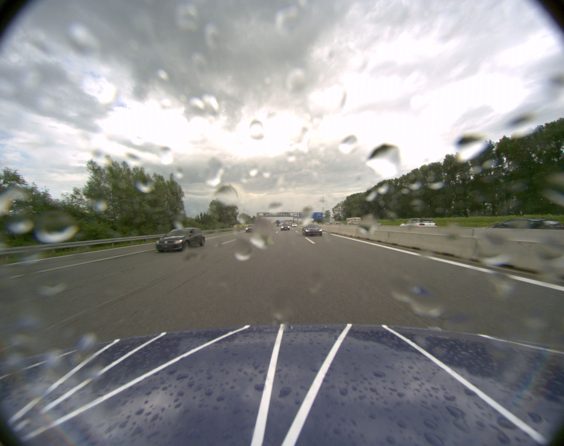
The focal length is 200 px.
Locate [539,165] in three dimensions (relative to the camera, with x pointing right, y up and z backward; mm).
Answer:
(97556, 22544, -75468)

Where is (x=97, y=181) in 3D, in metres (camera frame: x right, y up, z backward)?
(-19.23, 4.55, -20.52)

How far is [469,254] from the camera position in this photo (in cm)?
738

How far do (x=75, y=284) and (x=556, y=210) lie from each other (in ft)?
399

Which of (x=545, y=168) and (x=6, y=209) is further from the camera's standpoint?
(x=545, y=168)

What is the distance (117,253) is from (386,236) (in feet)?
58.7

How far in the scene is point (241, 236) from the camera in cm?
2605

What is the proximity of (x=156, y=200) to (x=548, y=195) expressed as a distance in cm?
12132

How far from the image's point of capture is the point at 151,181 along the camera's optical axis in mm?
26490

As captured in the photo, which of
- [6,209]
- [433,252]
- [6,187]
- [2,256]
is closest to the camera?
[433,252]

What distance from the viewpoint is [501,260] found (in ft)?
20.7

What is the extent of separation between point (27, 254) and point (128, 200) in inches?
457

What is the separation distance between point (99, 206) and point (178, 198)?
32.1ft

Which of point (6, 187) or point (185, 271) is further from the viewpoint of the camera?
point (6, 187)

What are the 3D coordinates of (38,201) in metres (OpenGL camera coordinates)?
(-17.65, 1.72, -14.29)

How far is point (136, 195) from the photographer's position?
72.9ft

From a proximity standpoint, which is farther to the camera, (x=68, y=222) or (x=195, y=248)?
(x=68, y=222)

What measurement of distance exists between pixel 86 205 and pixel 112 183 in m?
4.24

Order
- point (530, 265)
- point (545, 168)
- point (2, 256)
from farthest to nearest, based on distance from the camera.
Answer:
1. point (545, 168)
2. point (2, 256)
3. point (530, 265)

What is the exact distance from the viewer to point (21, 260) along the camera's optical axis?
11.1 meters

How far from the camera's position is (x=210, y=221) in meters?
43.2

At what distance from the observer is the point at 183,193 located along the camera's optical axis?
2954 centimetres

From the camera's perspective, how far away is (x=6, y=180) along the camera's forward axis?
14.2m
